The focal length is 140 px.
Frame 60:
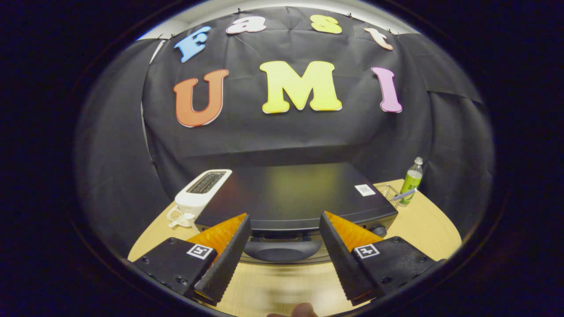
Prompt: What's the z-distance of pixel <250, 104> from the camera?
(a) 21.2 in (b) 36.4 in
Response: a

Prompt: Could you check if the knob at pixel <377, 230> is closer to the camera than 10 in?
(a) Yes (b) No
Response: a

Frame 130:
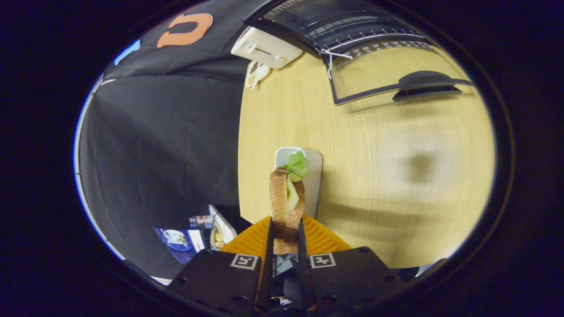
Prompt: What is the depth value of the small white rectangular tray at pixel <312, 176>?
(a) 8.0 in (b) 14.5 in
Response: a

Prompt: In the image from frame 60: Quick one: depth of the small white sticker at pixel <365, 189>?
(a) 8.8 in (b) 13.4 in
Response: a

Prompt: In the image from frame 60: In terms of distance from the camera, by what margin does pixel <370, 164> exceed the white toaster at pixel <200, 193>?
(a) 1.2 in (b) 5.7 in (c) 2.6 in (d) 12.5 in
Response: d

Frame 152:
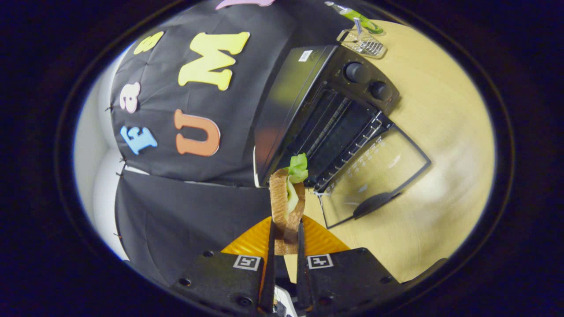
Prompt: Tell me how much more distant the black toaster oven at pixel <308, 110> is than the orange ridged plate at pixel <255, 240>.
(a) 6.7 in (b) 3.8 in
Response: b

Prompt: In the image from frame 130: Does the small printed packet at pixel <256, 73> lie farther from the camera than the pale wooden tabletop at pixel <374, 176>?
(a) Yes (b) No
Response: a

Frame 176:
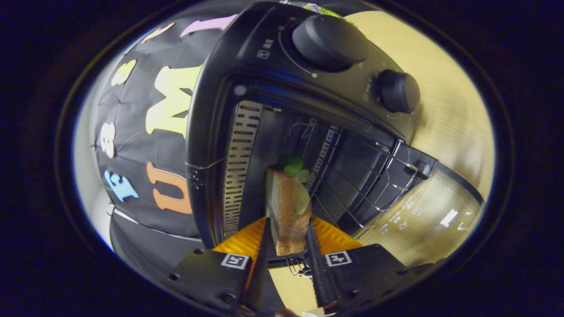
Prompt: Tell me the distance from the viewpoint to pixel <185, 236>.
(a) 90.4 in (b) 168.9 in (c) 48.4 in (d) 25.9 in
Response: d

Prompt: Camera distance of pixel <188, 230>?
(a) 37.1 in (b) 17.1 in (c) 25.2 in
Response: c

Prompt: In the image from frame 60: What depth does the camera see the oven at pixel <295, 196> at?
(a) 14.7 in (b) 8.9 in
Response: b

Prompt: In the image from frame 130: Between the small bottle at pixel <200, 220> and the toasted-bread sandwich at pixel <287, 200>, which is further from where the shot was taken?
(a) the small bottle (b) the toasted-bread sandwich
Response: a

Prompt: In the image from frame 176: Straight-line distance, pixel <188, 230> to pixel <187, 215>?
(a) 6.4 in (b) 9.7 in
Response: a

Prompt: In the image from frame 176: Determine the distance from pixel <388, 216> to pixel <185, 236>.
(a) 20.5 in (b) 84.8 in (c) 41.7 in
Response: c

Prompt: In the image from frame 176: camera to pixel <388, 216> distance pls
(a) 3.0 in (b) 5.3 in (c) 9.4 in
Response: b

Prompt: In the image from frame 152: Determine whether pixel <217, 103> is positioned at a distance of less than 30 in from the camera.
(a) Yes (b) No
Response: a

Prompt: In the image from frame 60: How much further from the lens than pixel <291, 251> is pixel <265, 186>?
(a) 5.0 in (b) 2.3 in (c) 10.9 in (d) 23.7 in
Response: a

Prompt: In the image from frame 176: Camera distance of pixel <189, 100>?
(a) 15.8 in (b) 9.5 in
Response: a

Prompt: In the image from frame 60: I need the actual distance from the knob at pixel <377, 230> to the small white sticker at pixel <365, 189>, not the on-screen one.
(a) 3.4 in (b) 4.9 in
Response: a

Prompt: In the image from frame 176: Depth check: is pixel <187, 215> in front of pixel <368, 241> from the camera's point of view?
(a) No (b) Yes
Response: a

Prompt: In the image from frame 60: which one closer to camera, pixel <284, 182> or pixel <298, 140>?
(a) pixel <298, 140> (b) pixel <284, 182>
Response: b

